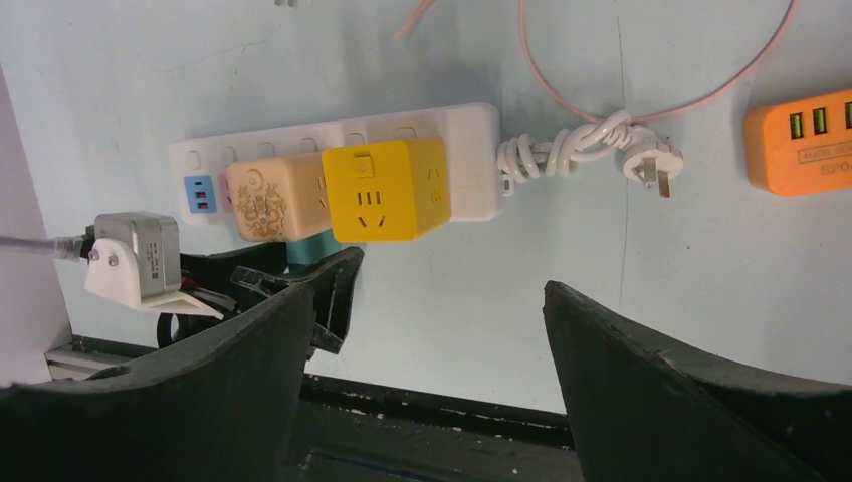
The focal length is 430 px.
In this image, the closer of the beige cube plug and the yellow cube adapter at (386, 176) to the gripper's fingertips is the yellow cube adapter.
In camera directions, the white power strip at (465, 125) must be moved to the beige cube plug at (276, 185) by 123 millimeters to the left, 41 millimeters down and 5 millimeters back.
